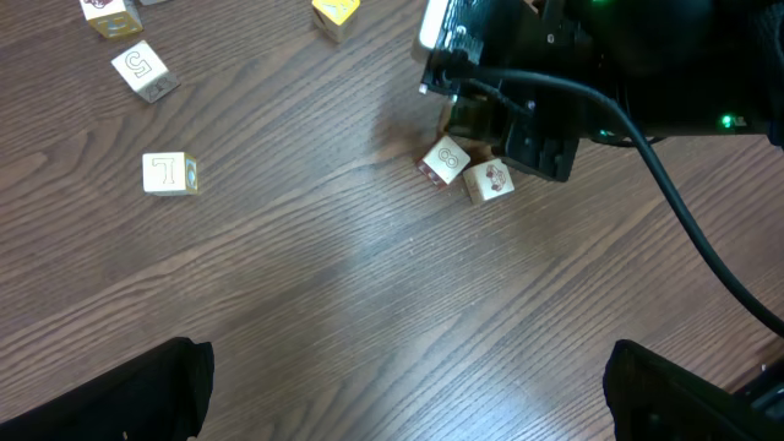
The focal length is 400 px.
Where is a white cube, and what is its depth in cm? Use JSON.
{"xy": [488, 179], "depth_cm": 33.5}
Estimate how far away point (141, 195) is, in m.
0.33
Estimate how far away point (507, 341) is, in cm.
36.1
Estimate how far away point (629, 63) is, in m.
0.18
